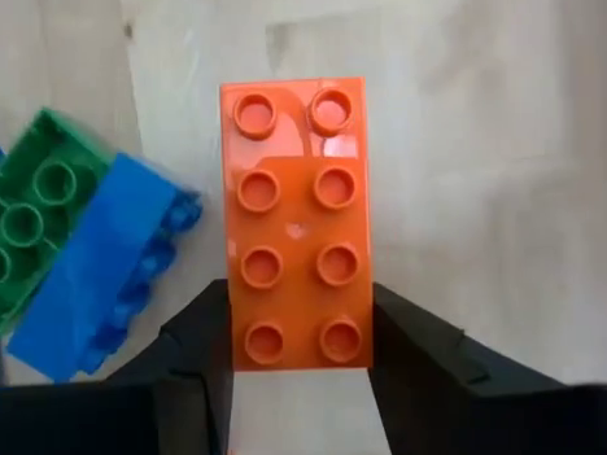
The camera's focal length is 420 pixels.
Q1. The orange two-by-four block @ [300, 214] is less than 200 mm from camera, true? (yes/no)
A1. yes

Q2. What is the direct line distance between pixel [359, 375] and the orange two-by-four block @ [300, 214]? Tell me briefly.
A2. ~74 mm

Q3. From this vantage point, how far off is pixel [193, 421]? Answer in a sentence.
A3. It's about 64 mm away.

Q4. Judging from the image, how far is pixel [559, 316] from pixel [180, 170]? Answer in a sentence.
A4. My estimate is 133 mm.

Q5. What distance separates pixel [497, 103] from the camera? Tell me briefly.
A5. Roughly 140 mm from the viewpoint.

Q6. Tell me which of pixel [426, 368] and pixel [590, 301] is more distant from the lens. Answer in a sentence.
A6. That would be pixel [590, 301].

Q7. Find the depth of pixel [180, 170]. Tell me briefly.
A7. Close to 134 mm.

